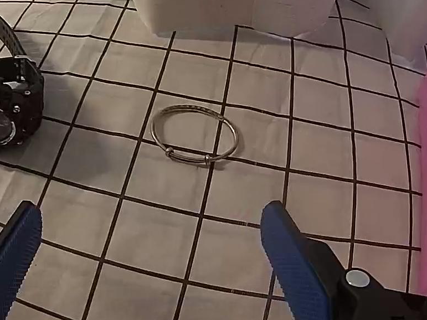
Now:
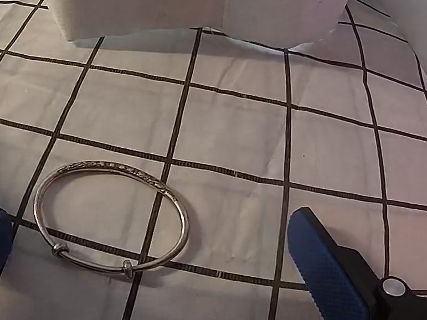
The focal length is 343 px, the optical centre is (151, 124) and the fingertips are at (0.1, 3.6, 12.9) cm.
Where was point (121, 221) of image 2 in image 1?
[201, 135]
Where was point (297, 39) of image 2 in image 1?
[299, 30]
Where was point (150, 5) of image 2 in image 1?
[207, 12]
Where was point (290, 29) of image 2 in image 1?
[293, 25]
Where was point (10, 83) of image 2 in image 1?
[118, 60]
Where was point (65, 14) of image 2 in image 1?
[153, 18]
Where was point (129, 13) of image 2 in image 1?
[194, 17]
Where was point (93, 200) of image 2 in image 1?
[184, 125]
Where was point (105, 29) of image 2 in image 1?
[178, 26]
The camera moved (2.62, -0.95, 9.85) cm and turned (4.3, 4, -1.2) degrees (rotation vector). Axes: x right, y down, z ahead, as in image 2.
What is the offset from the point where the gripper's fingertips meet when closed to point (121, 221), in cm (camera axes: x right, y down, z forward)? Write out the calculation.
Same point in image 1: (201, 135)
Lens distortion: small
With the camera's turn undone = (201, 135) rotated by (-4.3, -4, 1.2) degrees = (176, 161)
Parallax in y = 161 - 221 = -60 px
Pixels from centre = 161 - 124 = 37 px
Depth = (focal length * move down - pixels from centre * move ahead) / parallax = (343 * (-0.95) - 37 * 9.85) / (-60) = (-325.85 - 364.45) / (-60) = -690.3 / (-60) = 11.5 cm
Right of the camera = (x - centre x) * depth / focal length = (121 - 151) * 11.5 / 343 = -1.0 cm
Down from the camera = (y - centre y) * depth / focal length = (221 - 124) * 11.5 / 343 = 3.3 cm
Offset = (right, down, depth) - fingertips = (-1.0, 3.3, 11.5) - (0.1, 3.6, 12.9) = (-1.1, -0.3, -1.4) cm
Between the fingers? yes
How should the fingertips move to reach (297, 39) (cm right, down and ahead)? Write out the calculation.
Same point in image 1: (299, 30)
Lens distortion: too large to triangulate
Depth ≈ 16.0 cm
Right of the camera ≈ 7.5 cm
Down from the camera ≈ -4.4 cm
Offset = (right, down, depth) - fingertips = (7.5, -4.4, 16.0) - (0.1, 3.6, 12.9) = (7.4, -8.0, 3.1) cm
Between the fingers? no
